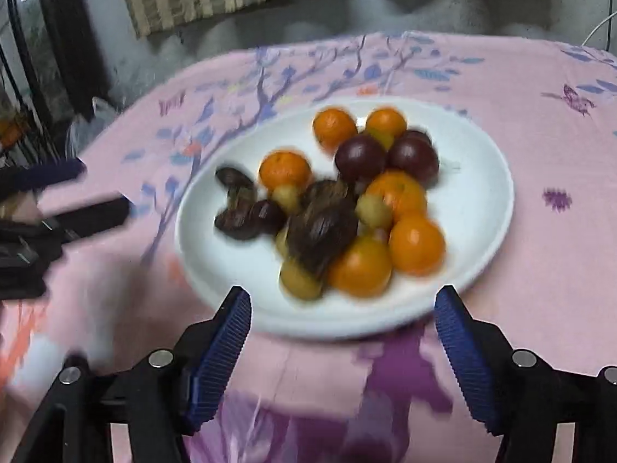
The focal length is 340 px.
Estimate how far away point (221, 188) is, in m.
0.289
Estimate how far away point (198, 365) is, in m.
0.072
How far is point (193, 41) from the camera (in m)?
1.081
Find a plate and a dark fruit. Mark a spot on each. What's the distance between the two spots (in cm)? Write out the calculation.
Plate: at (470, 199), depth ≈ 23.7 cm
Dark fruit: at (361, 157), depth ≈ 23.5 cm
Gap across the image ≈ 8.7 cm
Depth gap = 23.7 - 23.5 = 0.2 cm
Total distance = sqrt(gap across the image^2 + depth gap^2) = sqrt(8.7^2 + 0.2^2) = 8.7 cm
